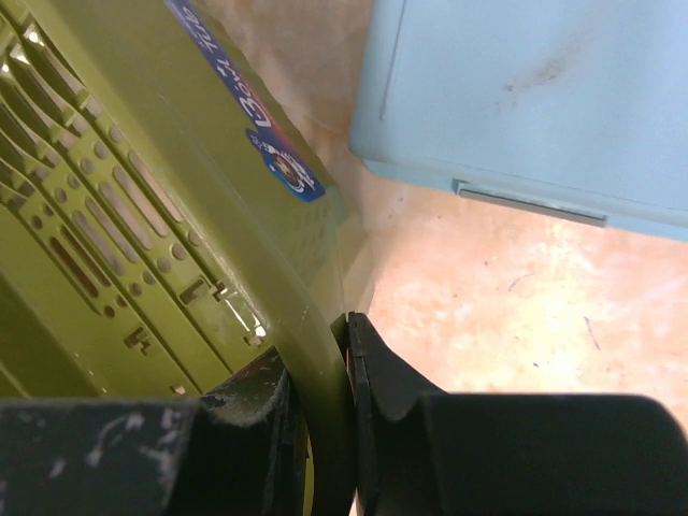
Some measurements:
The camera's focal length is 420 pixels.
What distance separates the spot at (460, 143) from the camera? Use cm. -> around 16.5cm
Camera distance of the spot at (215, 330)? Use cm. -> around 27.5cm
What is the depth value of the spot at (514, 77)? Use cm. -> around 15.5cm
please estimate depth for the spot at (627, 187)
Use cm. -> around 15.7cm
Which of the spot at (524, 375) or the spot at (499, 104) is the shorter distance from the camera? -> the spot at (499, 104)
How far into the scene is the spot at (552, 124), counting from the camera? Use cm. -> around 15.6cm
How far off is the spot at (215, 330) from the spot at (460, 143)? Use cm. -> around 19.3cm
